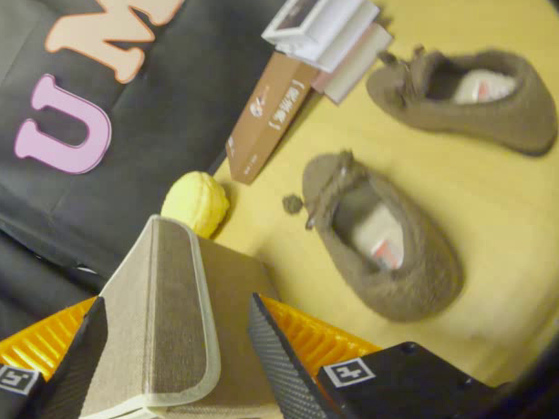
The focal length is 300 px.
the spot at 321,27 z distance from camera: 15.3 inches
measured distance the spot at 354,299 to the spot at 7,284: 40.6 inches
the spot at 103,187 depth value: 32.9 inches
depth at the spot at 354,299: 11.0 inches
distance between the spot at 76,54 and the spot at 162,139: 16.0 inches
Euclidean the spot at 103,187–the spot at 367,328: 35.3 inches
less depth (the spot at 367,328 vs the spot at 76,54): The spot at 367,328
the spot at 7,284 depth: 25.7 inches
